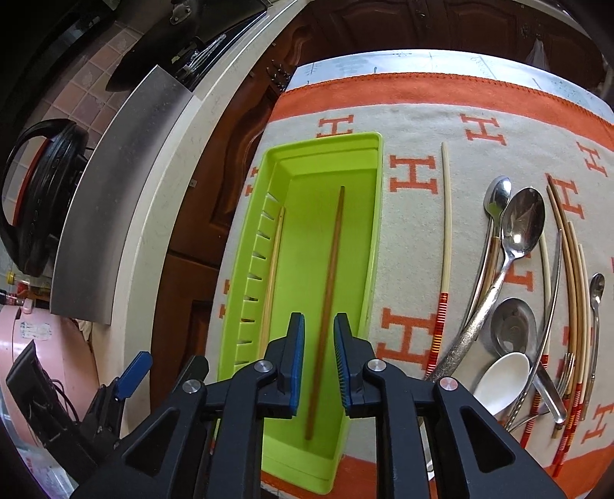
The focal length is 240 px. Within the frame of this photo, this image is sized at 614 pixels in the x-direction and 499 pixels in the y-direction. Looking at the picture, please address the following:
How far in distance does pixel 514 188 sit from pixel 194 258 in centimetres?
38.0

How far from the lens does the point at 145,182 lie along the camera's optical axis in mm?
230

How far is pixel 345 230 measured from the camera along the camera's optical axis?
0.693 ft

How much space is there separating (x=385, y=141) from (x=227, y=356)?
26.1 centimetres

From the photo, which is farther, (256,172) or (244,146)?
(244,146)

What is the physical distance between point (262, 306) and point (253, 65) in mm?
384

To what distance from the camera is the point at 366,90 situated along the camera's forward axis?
250 millimetres

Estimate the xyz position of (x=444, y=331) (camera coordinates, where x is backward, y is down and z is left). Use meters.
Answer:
(-0.160, 0.053, -0.100)

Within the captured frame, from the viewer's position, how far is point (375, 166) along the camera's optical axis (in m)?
0.210

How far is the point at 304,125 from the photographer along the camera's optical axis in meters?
0.272

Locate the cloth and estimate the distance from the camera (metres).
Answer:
(479, 114), 0.181 metres

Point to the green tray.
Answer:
(374,230)

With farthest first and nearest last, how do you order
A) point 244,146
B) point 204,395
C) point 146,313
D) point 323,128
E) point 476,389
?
point 244,146 → point 323,128 → point 146,313 → point 476,389 → point 204,395

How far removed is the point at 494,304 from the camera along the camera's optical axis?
0.147m

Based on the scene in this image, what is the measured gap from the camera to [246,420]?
0.053m

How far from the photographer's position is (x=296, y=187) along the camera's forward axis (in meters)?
0.244

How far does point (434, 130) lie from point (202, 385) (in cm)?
28.0

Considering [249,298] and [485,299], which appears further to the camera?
[249,298]

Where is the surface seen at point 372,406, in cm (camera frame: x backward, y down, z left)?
(-6.4, 4.6, -1.8)
